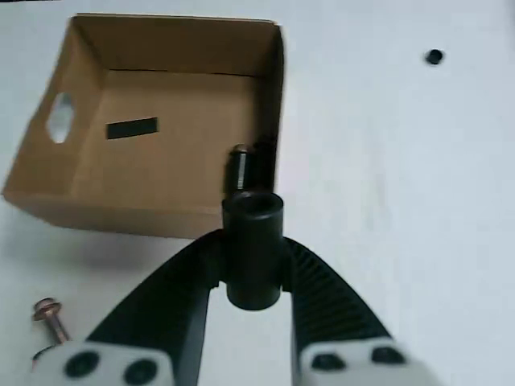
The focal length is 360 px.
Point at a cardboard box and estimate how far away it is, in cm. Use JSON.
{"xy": [201, 80], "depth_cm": 36.6}
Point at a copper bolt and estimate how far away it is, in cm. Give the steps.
Location: (47, 309)
Edges: (44, 299), (53, 336)
Size in the image = √((53 - 44)² + (336 - 299)²) = 38 px
Physical size ≈ 2.9 cm
Depth = focal length × physical size / size in the image = 360 × 2.9 / 38 = 27.5 cm
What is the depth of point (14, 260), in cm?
29.6
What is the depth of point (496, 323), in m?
0.261
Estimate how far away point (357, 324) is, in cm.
9.0
